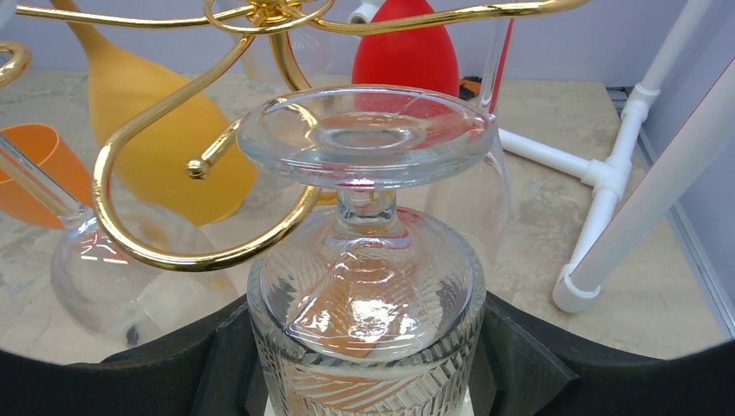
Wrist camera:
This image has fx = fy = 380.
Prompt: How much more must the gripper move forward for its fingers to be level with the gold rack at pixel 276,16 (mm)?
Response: About 95 millimetres along the axis.

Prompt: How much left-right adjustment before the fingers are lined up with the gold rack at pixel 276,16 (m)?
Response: 0.041 metres to the left, approximately.

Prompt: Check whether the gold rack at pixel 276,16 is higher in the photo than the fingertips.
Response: Yes.

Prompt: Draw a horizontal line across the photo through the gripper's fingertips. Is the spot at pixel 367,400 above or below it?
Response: In the photo, the spot at pixel 367,400 is below the gripper's fingertips.

